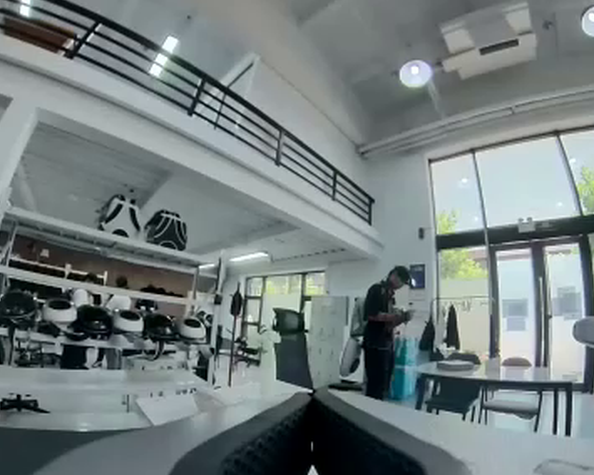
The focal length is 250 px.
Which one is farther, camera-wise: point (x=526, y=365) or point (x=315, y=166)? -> Point (x=315, y=166)
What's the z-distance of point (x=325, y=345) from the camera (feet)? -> About 15.1 ft
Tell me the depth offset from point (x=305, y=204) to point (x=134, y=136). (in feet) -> About -4.8 ft
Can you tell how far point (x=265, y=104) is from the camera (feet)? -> About 11.9 ft
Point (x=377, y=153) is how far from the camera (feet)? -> About 17.2 ft
